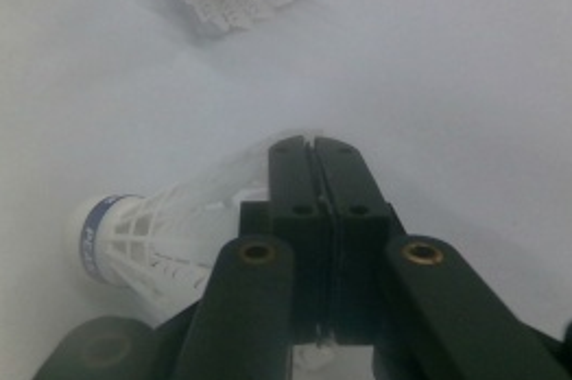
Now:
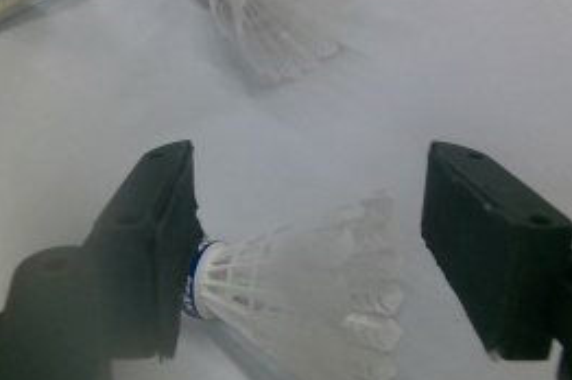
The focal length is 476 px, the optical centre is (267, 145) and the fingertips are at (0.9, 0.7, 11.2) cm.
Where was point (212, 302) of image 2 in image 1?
[116, 261]
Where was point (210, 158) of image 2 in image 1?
[140, 114]
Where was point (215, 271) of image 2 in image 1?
[120, 225]
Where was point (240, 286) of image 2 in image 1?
[139, 241]
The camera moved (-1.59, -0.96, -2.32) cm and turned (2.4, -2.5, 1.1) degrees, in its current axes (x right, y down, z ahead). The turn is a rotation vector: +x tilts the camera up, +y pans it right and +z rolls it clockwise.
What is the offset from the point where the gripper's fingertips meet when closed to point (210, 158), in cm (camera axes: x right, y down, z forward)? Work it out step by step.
Match in image 1: (140, 114)
Lens distortion: small
Corrected for the turn = (140, 114) rotated by (-2.4, 2.5, -1.1) degrees = (162, 136)
Shift in x = 162 − 210 = -48 px
Pixels from centre = 162 − 267 = -105 px
Depth = (focal length × move right − pixels from centre × move ahead) / shift = (476 × (-1.59) − (-105) × (-2.32)) / (-48) = (-756.84 − 243.6) / (-48) = -1000.44 / (-48) = 20.8 cm
Right of the camera = (x − centre x) × depth / focal length = (210 − 267) × 20.8 / 476 = -2.5 cm
Down from the camera = (y − centre y) × depth / focal length = (158 − 145) × 20.8 / 476 = 0.6 cm
Offset = (right, down, depth) − fingertips = (-2.5, 0.6, 20.8) − (0.9, 0.7, 11.2) = (-3.4, -0.1, 9.6) cm
Between the fingers? no
